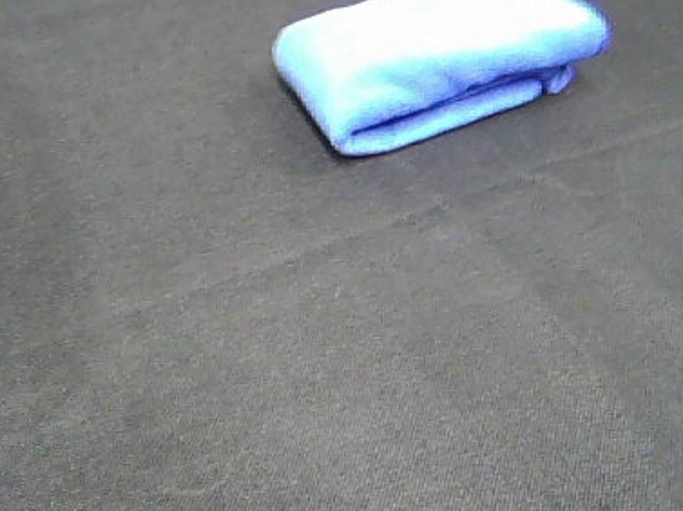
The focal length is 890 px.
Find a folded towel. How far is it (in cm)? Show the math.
Location: (442, 55)
Edge pixels: (300, 101), (590, 4)
Size in pixels = √((590 − 300)² + (101 − 4)²) = 306 px
Actual size ≈ 18.9 cm
Distance = focal length × actual size ÷ size in pixels = 890 × 18.9 ÷ 306 = 55.0 cm
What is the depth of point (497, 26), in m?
0.54
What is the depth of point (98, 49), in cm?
61.3
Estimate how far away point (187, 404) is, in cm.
43.1
